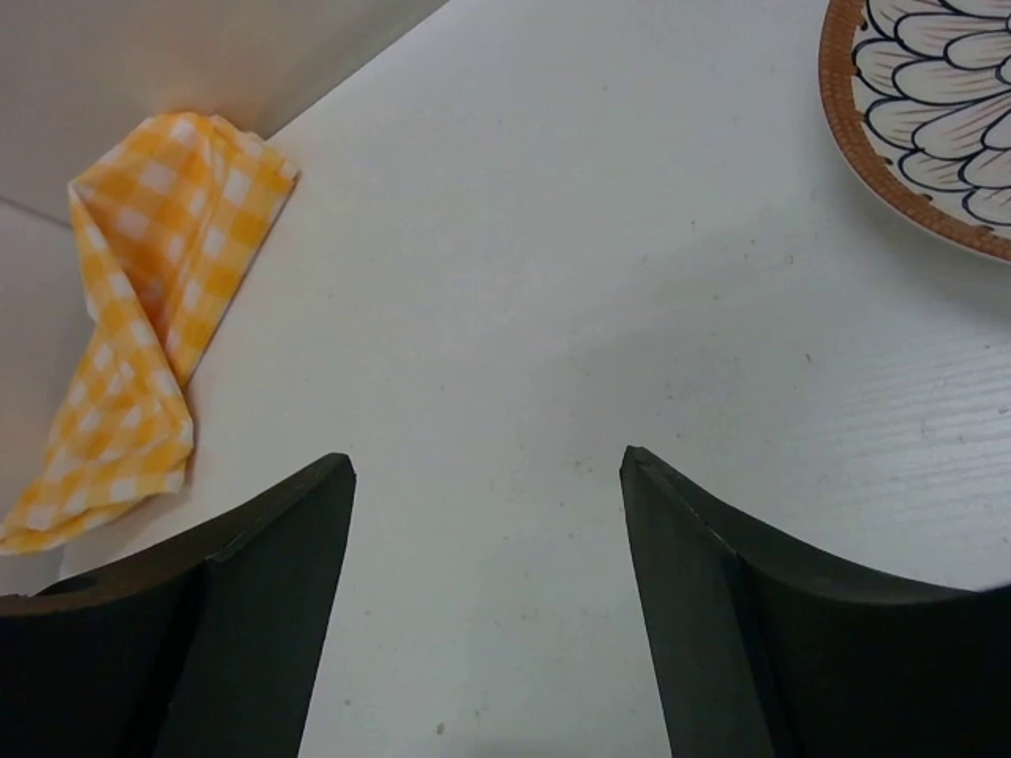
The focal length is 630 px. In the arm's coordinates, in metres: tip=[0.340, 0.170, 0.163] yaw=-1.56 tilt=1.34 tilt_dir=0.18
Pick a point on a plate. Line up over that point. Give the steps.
Plate: pixel (913, 71)
Going straight down, the gripper lands at: (705, 537)
Offset right in the picture ≈ 0.112 m
Offset up in the picture ≈ 0.155 m
Picture right, in the arm's axes = (cos(yaw), sin(yaw)) = (cos(-1.56), sin(-1.56)) = (0.011, -1.000)
Picture up, in the arm's axes = (-sin(yaw), cos(yaw)) = (1.000, 0.011)
Move = offset right × picture right + offset up × picture up = 0.112 × (0.011, -1.000) + 0.155 × (1.000, 0.011) = (0.156, -0.110) m
New position = tip + move = (0.340, 0.170) + (0.156, -0.110) = (0.496, 0.060) m
Length of the move = √(0.156² + (-0.110)²) = 0.191 m
Already lined up (within 0.02 m)? 0.191 ≥ 0.02, so no
